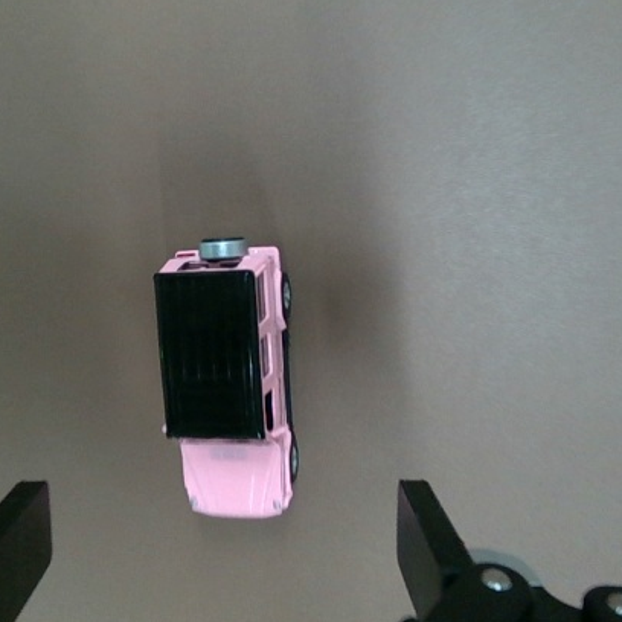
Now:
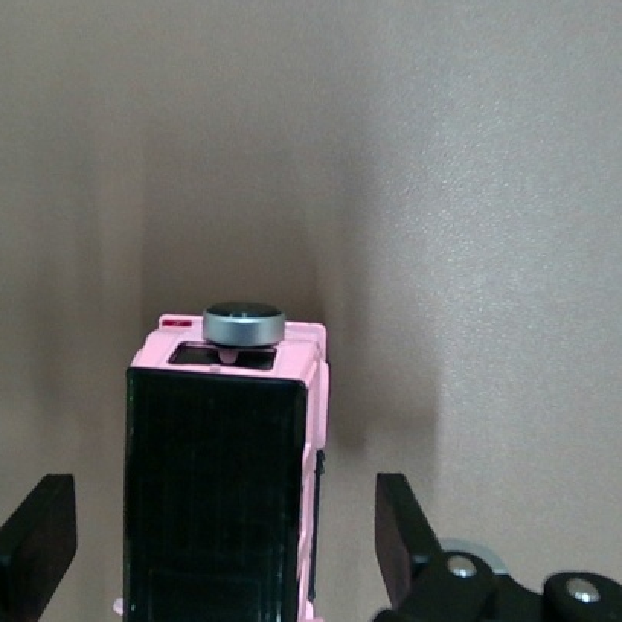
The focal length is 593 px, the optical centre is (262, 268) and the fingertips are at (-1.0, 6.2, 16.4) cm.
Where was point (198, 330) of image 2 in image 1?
[197, 255]
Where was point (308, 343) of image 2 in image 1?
[263, 256]
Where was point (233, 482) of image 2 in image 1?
[218, 331]
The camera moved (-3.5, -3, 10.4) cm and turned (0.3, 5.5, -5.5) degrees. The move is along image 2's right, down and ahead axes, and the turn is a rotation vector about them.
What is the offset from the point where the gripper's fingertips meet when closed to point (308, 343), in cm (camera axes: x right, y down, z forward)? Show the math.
Same point in image 1: (263, 256)
Lens distortion: small
With the camera's turn undone = (263, 256) rotated by (-0.3, -5.5, 5.5) degrees = (207, 256)
Parallax in x = 207 − 308 = -101 px
Pixels from centre = 207 − 262 = -55 px
Depth = (focal length × move right − pixels from centre × move ahead) ÷ parallax = (593 × (-3.5) − (-55) × 10.4) ÷ (-101) = (-2075.5 − (-572)) ÷ (-101) = -1503.5 ÷ (-101) = 14.9 cm
Right of the camera = (x − centre x) × depth ÷ focal length = (308 − 262) × 14.9 ÷ 593 = 1.2 cm
Down from the camera = (y − centre y) × depth ÷ focal length = (343 − 268) × 14.9 ÷ 593 = 1.9 cm
Offset = (right, down, depth) − fingertips = (1.2, 1.9, 14.9) − (-1.0, 6.2, 16.4) = (2.2, -4.3, -1.5) cm
Is that point where the fingertips would close? no
